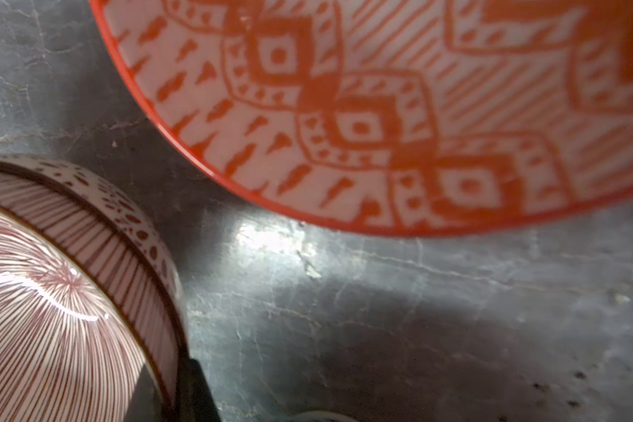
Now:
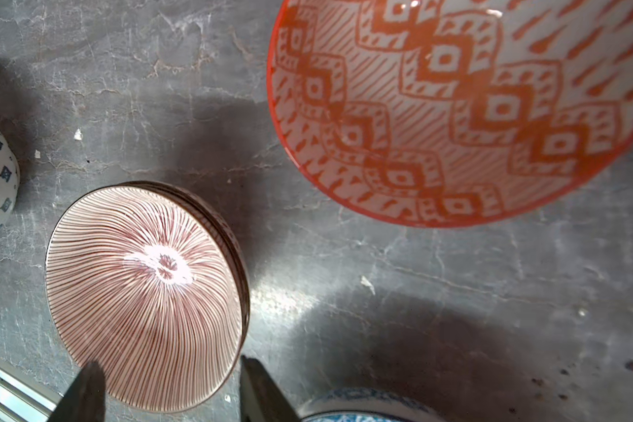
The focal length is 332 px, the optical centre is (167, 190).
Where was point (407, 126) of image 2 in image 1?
[372, 28]
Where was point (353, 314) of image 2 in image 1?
[298, 314]
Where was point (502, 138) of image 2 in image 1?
[550, 32]
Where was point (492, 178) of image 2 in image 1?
[536, 120]
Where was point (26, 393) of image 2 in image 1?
out of view
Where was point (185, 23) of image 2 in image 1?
out of view
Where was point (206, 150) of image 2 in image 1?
[75, 99]
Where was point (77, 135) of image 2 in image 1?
out of view
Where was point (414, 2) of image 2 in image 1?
out of view
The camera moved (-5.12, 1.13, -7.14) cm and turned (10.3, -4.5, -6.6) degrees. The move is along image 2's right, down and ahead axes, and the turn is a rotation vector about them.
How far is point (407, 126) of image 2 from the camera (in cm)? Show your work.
Same point in image 1: (372, 28)
Lens distortion: small, but non-square pixels can throw off triangulation
Depth ≈ 16.3 cm
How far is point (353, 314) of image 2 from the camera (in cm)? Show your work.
Same point in image 1: (298, 314)
Lens distortion: small, but non-square pixels can throw off triangulation
Depth ≈ 19.7 cm
